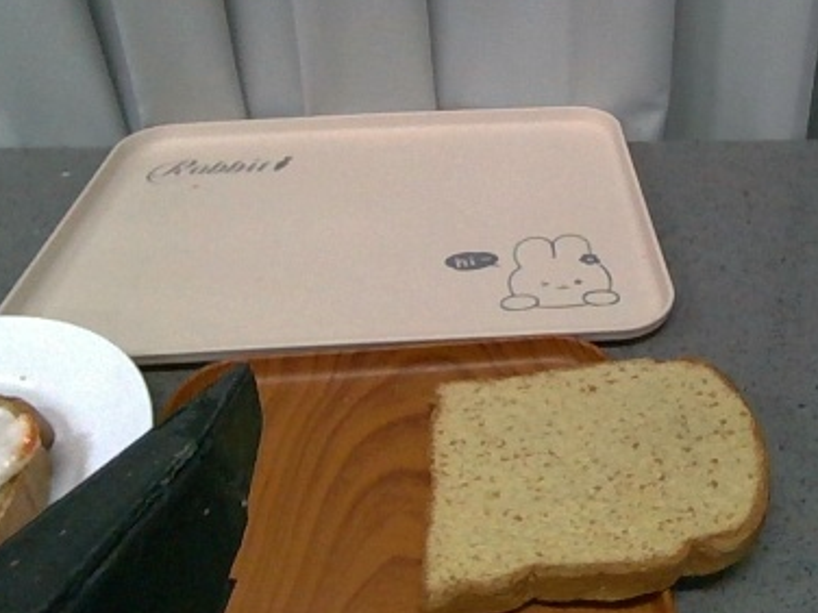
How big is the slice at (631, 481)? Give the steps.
Physical span ≈ 13.8 cm
Endpoints: (431, 506), (766, 465)
Span in pixels = sqrt((766 - 431)^2 + (506 - 465)^2) = 337 px
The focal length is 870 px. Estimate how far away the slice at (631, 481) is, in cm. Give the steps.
Depth = focal length * physical span / span in pixels = 870 * 13.8 / 337 = 35.6 cm
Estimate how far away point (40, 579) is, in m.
0.066
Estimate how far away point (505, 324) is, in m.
0.485
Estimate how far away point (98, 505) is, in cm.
7.4
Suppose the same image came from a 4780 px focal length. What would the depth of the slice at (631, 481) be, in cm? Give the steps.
Depth = focal length * physical span / span in pixels = 4780 * 13.8 / 337 = 195.7 cm
